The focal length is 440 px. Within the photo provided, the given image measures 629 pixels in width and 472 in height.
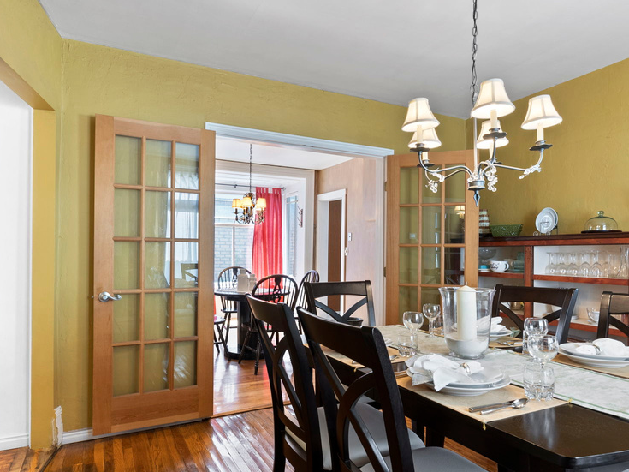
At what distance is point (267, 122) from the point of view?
11.4 ft

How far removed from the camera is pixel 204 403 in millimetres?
3025

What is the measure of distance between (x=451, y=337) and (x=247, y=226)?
24.6 ft

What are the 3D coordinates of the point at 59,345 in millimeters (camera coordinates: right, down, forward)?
(-1594, 689, 2754)

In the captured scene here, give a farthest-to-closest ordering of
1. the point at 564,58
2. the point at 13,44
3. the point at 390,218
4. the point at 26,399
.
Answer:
the point at 390,218 → the point at 564,58 → the point at 26,399 → the point at 13,44

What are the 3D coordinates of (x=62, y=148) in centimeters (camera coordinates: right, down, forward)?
(-158, -54, 281)

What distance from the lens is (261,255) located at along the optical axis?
28.7ft

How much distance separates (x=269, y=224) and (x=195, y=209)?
561cm

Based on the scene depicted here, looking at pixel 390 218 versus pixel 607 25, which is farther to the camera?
pixel 390 218

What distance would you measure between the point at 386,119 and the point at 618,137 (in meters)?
1.75

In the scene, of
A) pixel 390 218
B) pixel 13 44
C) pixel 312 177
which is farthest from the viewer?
pixel 312 177

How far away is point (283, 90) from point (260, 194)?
505 centimetres

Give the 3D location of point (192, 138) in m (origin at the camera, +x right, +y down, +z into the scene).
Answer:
(-0.84, -0.67, 3.09)

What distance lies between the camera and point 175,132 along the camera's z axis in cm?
304

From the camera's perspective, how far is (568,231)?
3.43m

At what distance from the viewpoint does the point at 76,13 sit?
2.61m

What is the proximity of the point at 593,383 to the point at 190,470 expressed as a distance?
6.53 feet

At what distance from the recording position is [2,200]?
2.62 metres

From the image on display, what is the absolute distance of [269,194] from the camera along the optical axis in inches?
343

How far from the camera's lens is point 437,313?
1.97 m

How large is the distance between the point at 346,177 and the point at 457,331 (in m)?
4.88

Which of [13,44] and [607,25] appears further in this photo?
[607,25]

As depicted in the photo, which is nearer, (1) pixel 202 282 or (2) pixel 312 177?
(1) pixel 202 282
